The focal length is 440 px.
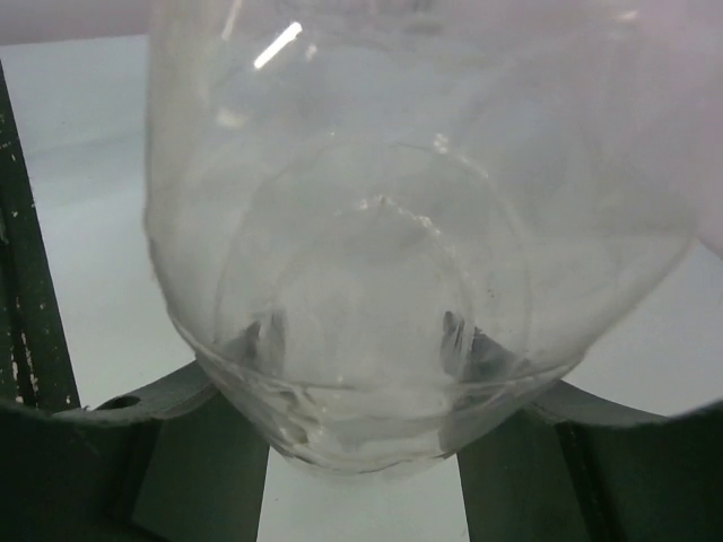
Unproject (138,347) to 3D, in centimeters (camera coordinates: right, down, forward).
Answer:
(-18.5, 5.9, 35.4)

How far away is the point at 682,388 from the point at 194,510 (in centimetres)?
49.1

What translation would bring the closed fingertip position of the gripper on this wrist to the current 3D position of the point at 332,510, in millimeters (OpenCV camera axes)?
(-23, 150, 159)

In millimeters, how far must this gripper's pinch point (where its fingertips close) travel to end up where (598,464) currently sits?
102

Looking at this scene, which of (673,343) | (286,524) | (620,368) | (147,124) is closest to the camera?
(286,524)

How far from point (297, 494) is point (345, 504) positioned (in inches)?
1.36

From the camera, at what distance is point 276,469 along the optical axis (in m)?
0.318

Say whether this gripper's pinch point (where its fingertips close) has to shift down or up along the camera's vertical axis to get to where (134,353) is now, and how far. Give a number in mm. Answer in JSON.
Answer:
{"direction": "down", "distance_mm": 47}

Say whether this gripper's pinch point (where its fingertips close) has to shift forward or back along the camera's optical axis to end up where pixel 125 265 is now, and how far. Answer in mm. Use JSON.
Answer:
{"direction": "forward", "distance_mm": 247}

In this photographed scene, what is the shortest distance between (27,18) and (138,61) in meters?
0.155

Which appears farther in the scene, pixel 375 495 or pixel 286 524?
pixel 375 495

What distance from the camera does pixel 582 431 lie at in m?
0.053

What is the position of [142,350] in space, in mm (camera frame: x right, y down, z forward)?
(-180, 62, 353)

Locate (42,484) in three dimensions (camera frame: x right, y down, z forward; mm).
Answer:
(-32, 21, 43)

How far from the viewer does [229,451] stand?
0.089 metres

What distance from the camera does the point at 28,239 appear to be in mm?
399

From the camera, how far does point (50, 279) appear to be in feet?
1.237

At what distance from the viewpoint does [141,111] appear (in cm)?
52.4

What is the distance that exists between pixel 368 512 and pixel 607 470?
0.980ft

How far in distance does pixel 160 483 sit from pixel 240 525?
45 millimetres

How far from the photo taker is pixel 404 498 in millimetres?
322

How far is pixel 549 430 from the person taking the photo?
61mm

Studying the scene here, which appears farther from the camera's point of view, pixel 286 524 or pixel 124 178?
pixel 124 178

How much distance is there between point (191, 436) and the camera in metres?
0.070

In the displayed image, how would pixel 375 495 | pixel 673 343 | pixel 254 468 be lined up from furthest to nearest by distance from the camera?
pixel 673 343, pixel 375 495, pixel 254 468

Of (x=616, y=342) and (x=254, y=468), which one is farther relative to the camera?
(x=616, y=342)

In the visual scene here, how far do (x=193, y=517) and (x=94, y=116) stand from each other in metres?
0.562
